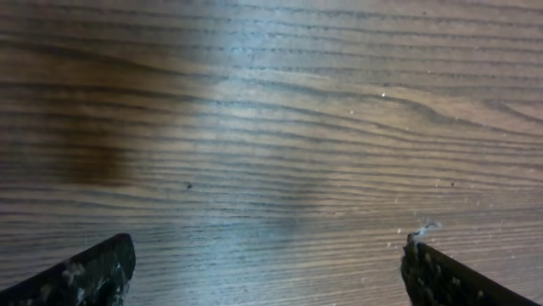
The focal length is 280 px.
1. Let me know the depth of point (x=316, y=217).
14.9 centimetres
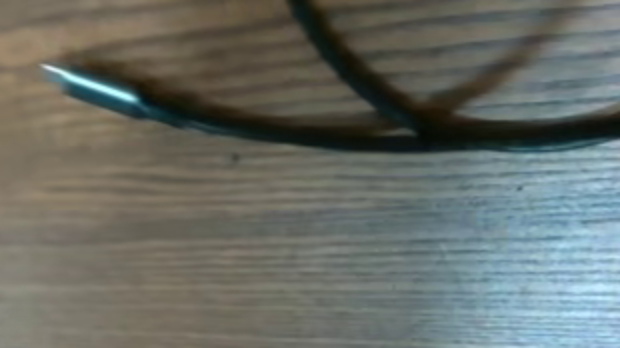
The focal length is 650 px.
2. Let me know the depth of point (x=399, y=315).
20.8 centimetres
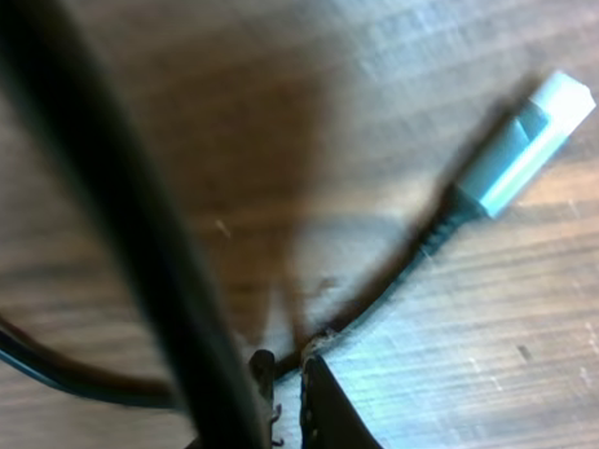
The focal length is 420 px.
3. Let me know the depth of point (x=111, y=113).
8.3 centimetres
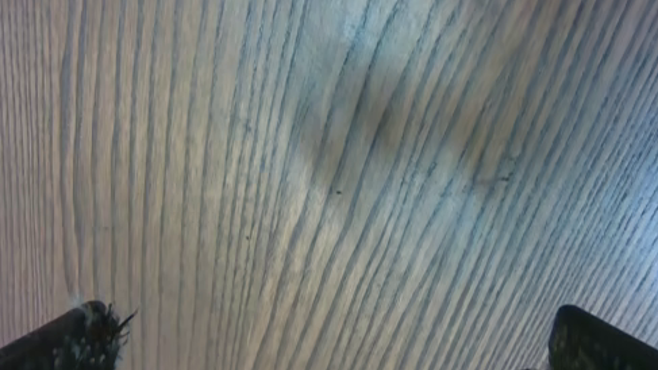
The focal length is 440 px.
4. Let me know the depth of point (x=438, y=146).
16.3 centimetres
